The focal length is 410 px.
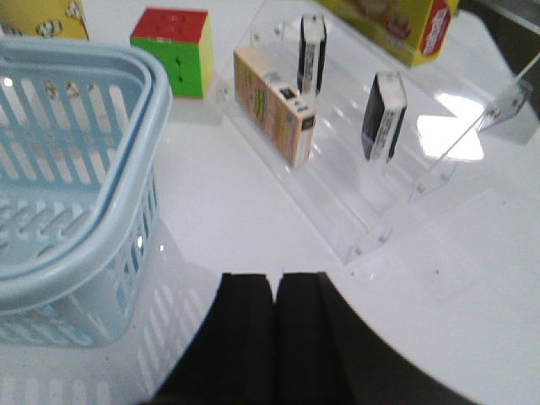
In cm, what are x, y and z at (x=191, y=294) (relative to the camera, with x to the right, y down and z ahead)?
(-7.4, 9.9, 40.6)

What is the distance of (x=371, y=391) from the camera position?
67mm

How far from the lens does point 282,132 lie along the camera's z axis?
19.59 inches

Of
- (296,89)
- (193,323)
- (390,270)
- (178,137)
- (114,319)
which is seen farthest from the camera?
(178,137)

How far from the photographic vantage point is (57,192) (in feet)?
1.511

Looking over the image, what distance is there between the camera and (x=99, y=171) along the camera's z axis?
43.5cm

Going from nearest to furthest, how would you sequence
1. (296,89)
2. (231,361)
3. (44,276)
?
(231,361), (44,276), (296,89)

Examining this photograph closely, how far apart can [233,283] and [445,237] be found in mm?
411

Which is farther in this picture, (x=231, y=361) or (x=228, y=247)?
(x=228, y=247)

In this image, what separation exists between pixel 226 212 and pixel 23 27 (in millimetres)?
318

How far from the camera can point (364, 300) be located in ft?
1.348

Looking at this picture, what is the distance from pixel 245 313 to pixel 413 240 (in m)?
0.403

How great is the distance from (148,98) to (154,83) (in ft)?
0.059

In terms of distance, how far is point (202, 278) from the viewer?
1.368 ft

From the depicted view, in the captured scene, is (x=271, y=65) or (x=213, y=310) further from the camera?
(x=271, y=65)

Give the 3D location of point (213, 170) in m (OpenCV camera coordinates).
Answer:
(-0.067, -0.027, 0.511)

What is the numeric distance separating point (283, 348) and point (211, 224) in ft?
1.247

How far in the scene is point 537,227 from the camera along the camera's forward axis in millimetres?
479

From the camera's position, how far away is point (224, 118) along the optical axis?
57.4 cm

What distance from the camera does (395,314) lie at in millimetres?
403

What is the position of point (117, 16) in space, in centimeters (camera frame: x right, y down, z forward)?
(-26.4, -31.1, 73.9)
